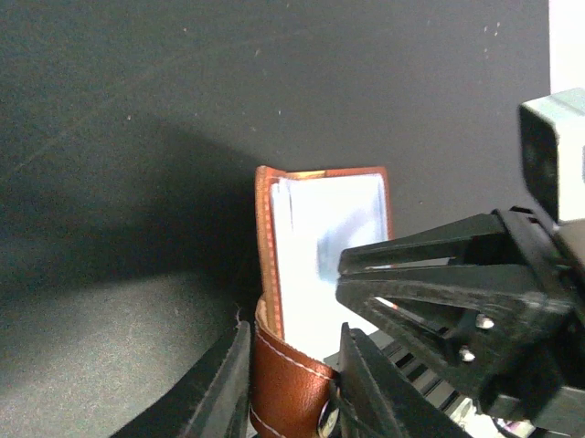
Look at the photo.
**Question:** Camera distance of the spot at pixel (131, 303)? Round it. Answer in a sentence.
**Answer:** The spot at pixel (131, 303) sits about 13 centimeters away.

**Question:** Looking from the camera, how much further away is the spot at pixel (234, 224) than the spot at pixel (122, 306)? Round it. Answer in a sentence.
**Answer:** It's 3 centimeters farther away.

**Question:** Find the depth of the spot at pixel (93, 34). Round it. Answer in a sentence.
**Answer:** It's roughly 12 centimeters from the lens.

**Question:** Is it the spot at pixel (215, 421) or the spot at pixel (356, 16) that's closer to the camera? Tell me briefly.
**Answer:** Should be the spot at pixel (215, 421).

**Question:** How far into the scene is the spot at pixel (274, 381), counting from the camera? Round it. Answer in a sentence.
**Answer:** That's 9 centimeters.

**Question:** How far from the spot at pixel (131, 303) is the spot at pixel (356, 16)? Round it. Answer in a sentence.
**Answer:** My estimate is 20 centimeters.

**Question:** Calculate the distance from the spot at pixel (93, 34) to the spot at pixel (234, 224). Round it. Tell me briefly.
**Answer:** Around 9 centimeters.

